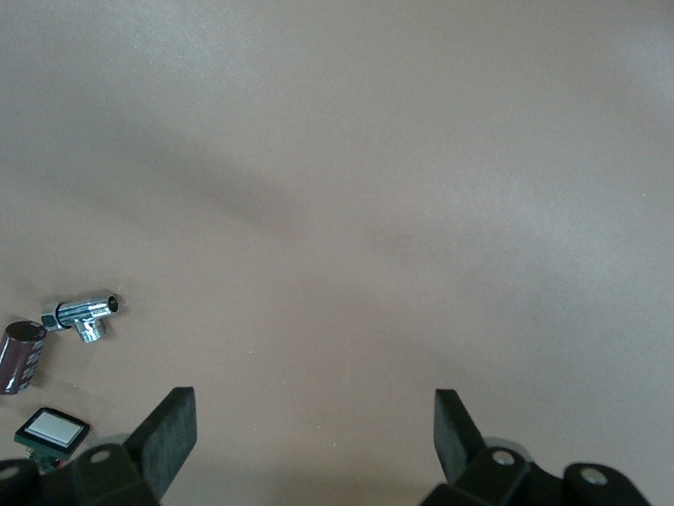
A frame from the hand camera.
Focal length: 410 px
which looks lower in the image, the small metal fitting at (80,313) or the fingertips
The fingertips are lower in the image.
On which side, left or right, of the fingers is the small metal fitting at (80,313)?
Left, I think.
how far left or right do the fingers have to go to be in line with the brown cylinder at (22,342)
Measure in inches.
Something like 10.4 in left.
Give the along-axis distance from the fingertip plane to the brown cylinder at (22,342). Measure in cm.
Around 18.4 cm to go.
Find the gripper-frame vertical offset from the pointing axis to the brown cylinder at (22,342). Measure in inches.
Move the gripper 1.1 in down.
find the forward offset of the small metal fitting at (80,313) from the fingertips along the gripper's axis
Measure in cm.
18.4 cm.
